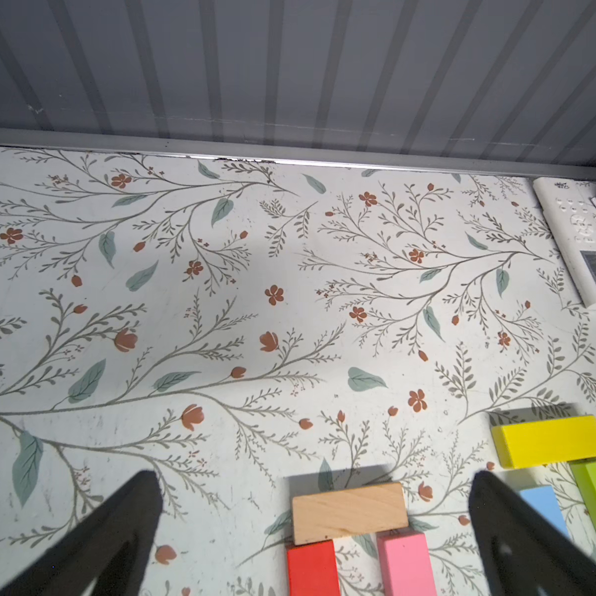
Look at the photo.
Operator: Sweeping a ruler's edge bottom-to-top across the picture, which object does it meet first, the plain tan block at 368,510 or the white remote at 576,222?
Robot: the plain tan block
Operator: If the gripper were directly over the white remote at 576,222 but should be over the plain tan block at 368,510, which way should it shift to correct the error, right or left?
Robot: left
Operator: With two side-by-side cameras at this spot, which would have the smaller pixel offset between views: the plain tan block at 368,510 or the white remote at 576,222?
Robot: the white remote
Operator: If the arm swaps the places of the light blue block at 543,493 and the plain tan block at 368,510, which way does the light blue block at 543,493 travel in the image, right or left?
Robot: left
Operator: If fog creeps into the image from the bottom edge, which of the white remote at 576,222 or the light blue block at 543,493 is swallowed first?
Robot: the light blue block
